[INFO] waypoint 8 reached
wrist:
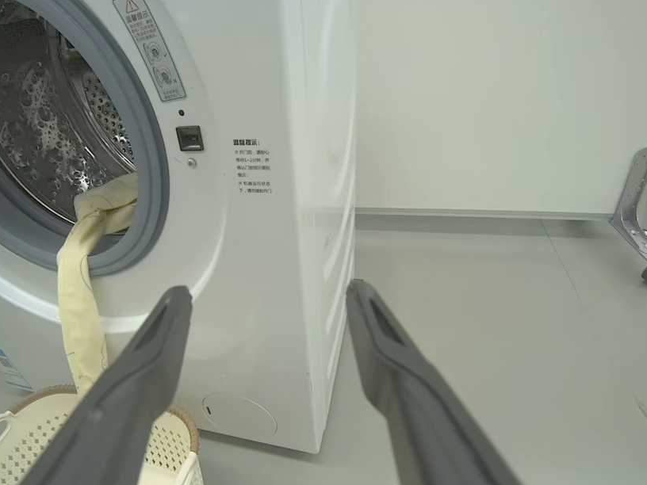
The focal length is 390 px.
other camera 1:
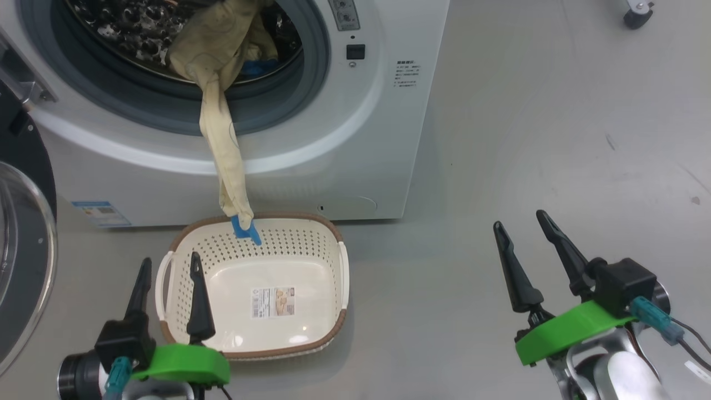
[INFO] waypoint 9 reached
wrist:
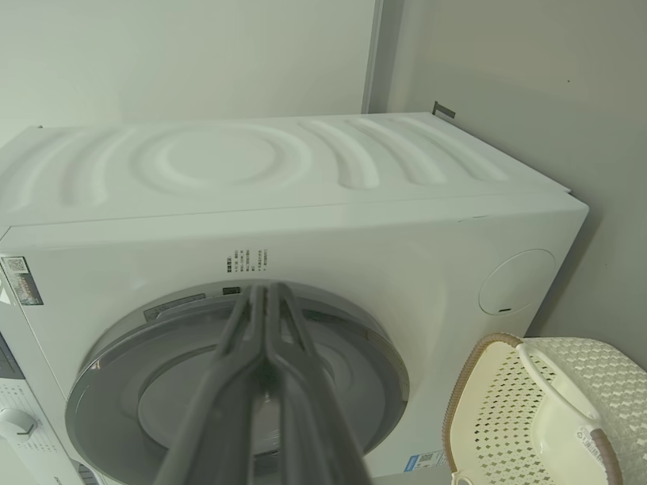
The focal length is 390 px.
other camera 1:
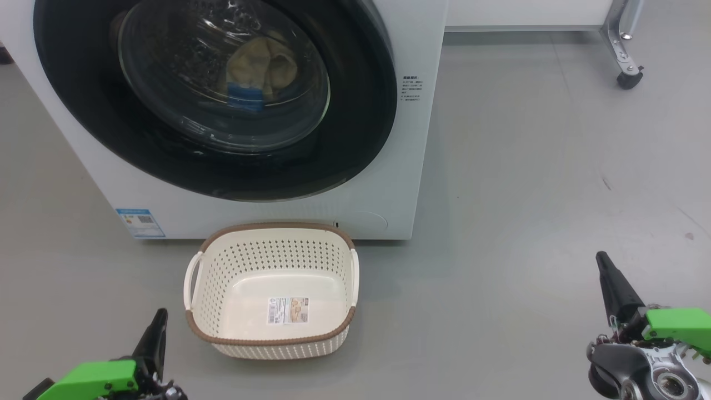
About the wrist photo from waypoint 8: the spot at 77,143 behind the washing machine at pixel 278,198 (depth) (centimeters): 27
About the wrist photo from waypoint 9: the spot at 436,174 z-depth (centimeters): 56
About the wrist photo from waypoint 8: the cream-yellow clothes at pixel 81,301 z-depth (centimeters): 43
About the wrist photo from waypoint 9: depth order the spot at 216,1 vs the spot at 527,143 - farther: spot at 216,1
